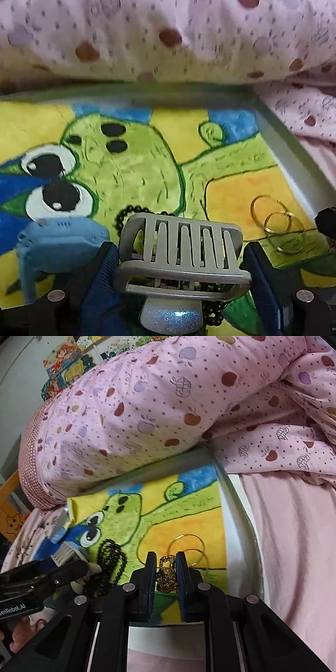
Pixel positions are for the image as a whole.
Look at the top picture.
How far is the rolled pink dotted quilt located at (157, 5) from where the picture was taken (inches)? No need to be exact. 6
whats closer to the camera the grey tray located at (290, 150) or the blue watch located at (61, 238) blue watch
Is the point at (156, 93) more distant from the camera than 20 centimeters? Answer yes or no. yes
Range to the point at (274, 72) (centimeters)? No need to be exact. 22
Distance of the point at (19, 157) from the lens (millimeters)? 191
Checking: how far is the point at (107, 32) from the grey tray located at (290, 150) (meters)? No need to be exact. 0.22
